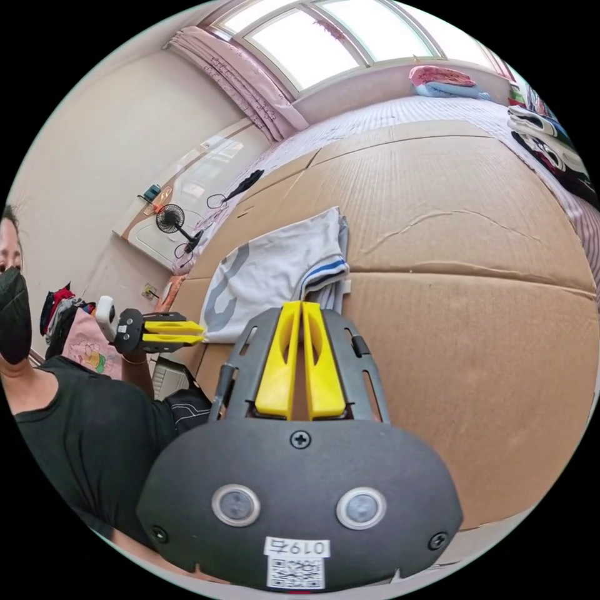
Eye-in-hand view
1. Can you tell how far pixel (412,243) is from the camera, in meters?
0.243 meters
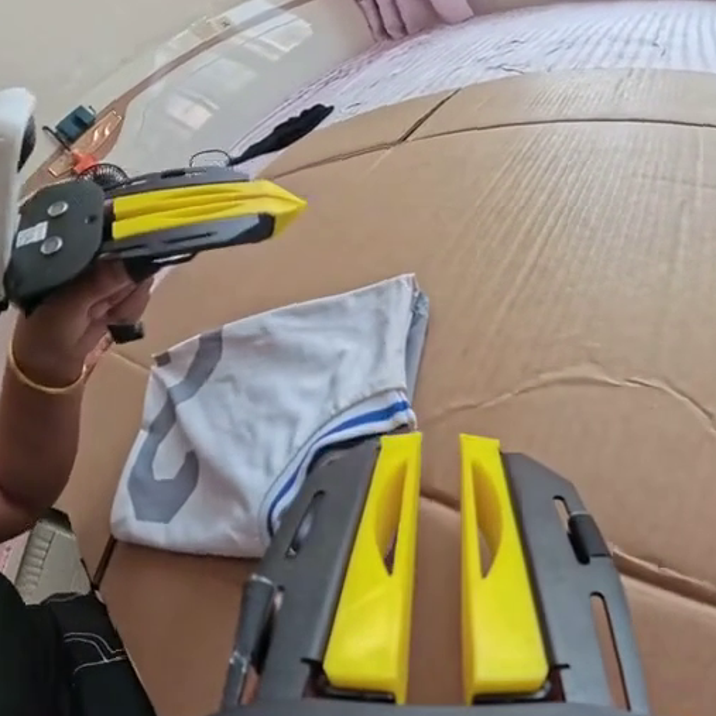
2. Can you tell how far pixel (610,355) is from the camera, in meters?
0.272 meters
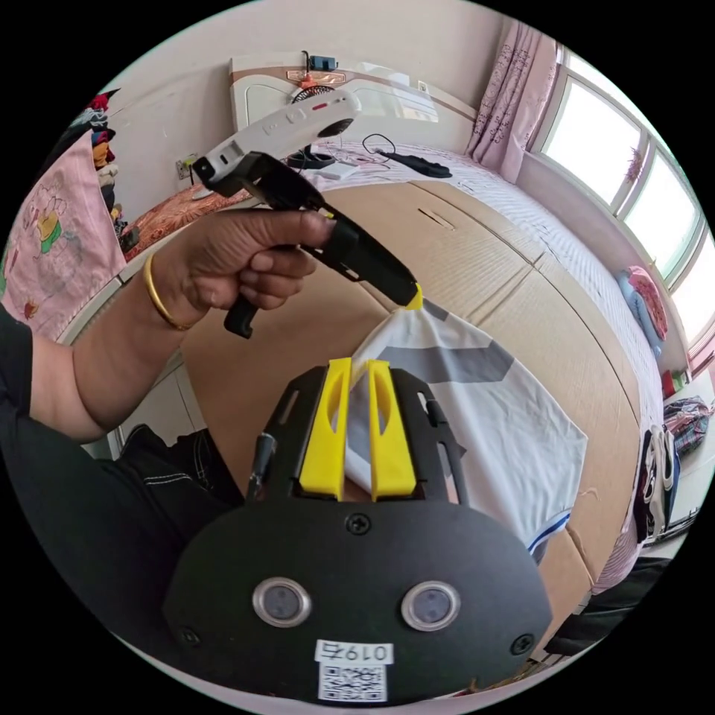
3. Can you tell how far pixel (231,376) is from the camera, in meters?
0.278 meters
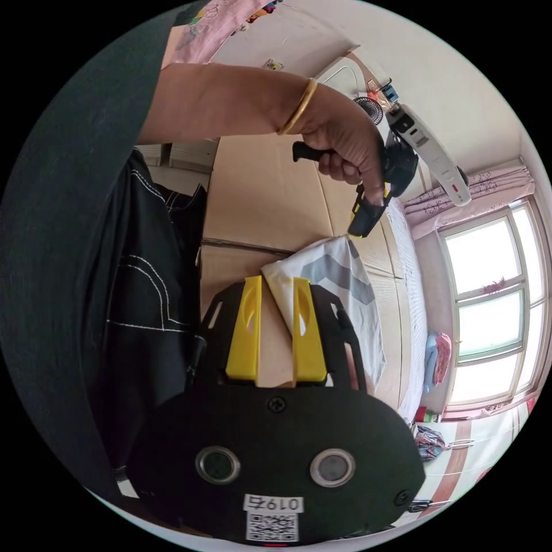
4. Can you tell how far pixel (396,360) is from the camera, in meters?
0.615 meters
